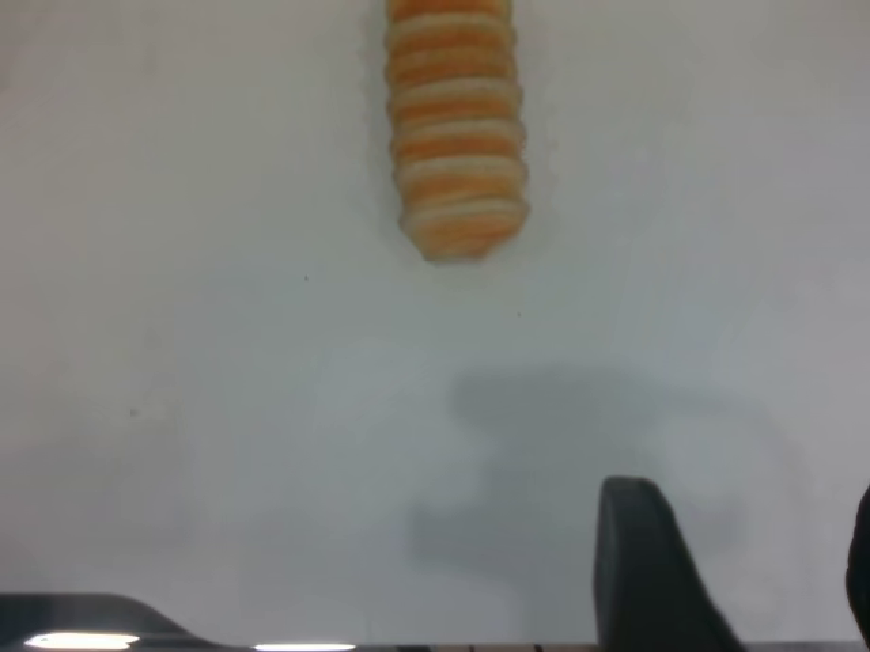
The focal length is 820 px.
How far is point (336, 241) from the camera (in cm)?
41.1
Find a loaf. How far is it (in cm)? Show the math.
Pixel: (457, 129)
Endpoints: (392, 133), (522, 123)
Apparent size = sqrt((522 - 392)^2 + (133 - 123)^2) = 130 px
Real size: about 6.1 cm
Depth = focal length * real size / apparent size = 820 * 6.1 / 130 = 38.5 cm
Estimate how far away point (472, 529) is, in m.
0.401
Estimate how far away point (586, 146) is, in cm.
41.9
